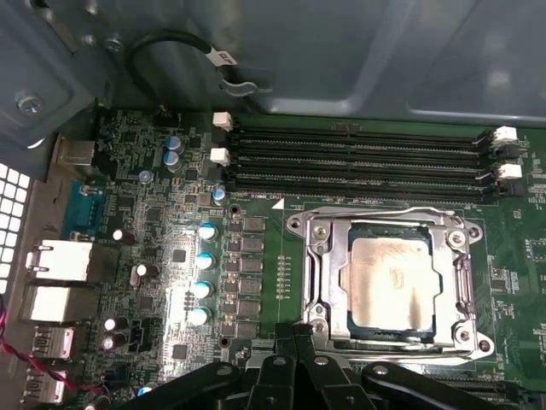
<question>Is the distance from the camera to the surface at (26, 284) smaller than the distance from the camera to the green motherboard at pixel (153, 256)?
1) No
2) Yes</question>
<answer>2) Yes</answer>
